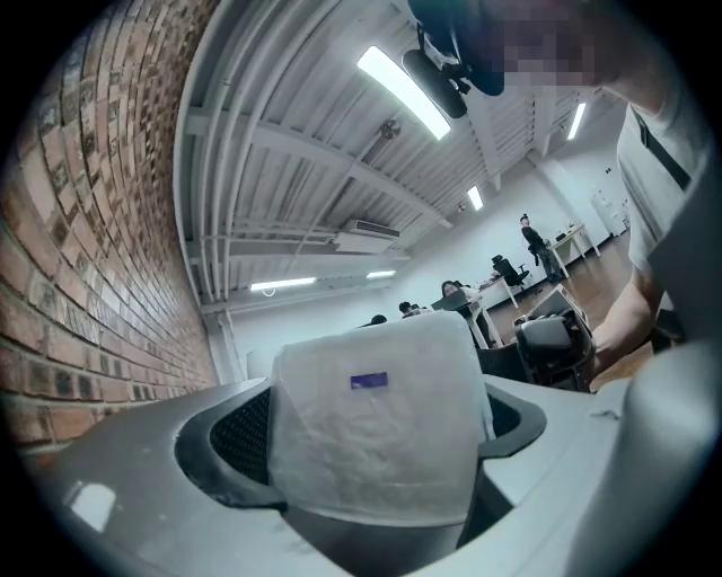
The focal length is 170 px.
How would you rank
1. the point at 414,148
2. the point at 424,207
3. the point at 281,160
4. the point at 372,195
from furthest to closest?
1. the point at 424,207
2. the point at 372,195
3. the point at 414,148
4. the point at 281,160

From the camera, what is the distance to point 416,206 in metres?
2.607

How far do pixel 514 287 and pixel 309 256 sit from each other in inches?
153.49

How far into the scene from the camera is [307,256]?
245.6 cm

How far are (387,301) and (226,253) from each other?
12.838ft

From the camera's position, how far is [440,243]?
3761 millimetres

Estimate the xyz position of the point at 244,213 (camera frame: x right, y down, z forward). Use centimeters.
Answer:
(-125.1, -79.3, 153.3)

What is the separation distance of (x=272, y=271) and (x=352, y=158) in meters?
2.022

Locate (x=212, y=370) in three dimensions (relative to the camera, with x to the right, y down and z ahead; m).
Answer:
(-2.335, 1.313, 2.016)

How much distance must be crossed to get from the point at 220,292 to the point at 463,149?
13.372ft

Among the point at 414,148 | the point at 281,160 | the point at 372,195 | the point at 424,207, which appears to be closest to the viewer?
the point at 281,160

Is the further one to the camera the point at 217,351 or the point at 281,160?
the point at 217,351

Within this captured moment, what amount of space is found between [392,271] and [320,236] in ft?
8.188

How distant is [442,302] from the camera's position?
160.2cm

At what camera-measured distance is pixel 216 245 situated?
4.392ft

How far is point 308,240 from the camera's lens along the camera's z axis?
2.289 metres

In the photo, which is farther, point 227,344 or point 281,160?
point 227,344

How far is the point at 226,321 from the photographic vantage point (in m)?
2.399

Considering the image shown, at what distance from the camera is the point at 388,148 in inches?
59.95

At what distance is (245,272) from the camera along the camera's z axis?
227.5 cm

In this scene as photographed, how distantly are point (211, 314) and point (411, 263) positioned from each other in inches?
171.26

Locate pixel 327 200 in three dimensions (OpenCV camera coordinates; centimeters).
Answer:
(-39.0, -102.7, 185.1)

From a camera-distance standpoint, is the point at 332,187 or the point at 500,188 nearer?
the point at 332,187
